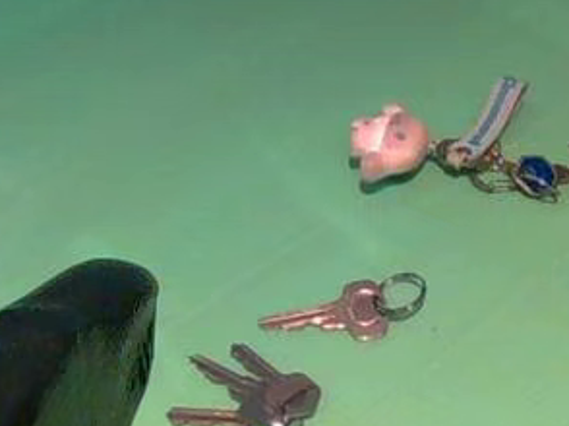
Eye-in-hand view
- the pink figure charm grip opening: 3.7 centimeters
